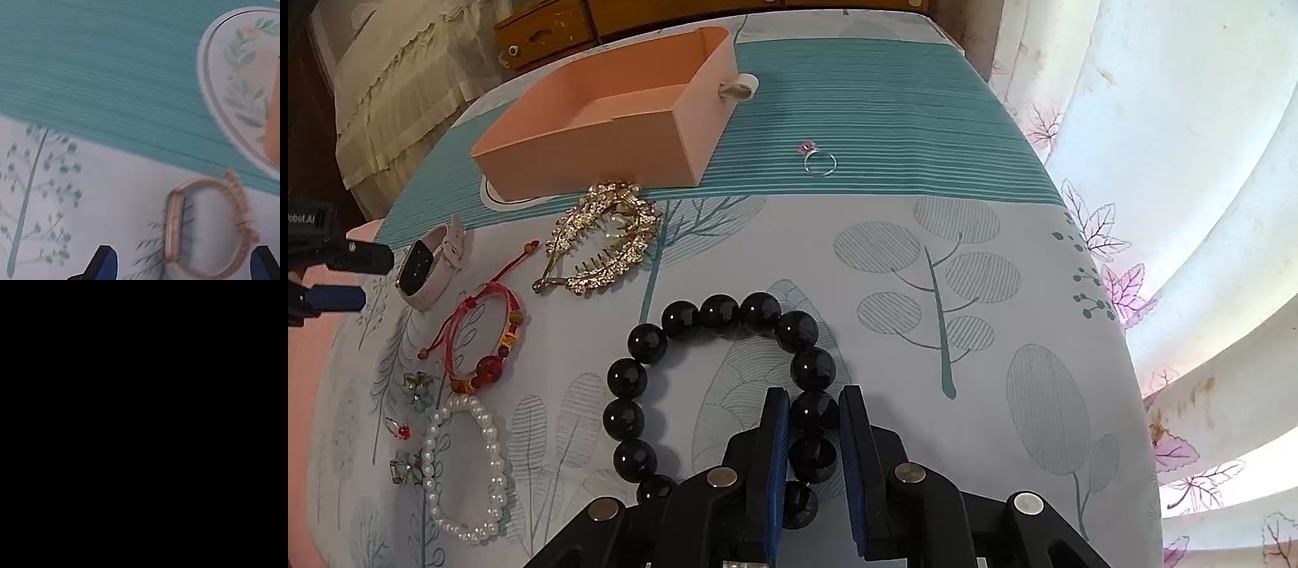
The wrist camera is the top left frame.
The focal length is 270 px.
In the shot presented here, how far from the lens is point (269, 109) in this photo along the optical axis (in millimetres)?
197

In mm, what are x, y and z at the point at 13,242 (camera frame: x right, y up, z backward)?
(-87, -64, -158)

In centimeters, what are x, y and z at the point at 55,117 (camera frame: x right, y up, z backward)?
(-6.2, 1.7, -19.1)

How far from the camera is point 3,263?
152 mm

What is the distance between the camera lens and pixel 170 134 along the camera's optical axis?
0.187m

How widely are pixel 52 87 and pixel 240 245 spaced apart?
6.97 inches

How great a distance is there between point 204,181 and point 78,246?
9.2cm

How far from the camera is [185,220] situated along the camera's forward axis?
16.5 cm

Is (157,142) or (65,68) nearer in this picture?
(157,142)

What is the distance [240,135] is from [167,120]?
5.4 cm

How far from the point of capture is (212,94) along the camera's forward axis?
0.200 metres

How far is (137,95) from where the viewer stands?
198mm

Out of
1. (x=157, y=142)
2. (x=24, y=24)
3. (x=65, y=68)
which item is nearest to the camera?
(x=157, y=142)

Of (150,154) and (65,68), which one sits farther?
(65,68)

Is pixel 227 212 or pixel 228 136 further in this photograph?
pixel 228 136

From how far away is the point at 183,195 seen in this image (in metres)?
0.171

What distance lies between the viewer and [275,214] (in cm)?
16.6

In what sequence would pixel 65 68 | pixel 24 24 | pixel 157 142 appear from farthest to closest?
pixel 24 24 > pixel 65 68 > pixel 157 142

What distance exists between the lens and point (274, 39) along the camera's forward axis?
228 millimetres

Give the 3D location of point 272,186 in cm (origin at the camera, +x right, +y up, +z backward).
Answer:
(9.3, -3.2, -17.3)

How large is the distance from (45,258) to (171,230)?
83 millimetres

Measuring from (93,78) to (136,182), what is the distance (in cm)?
8.7

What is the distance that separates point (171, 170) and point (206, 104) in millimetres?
58
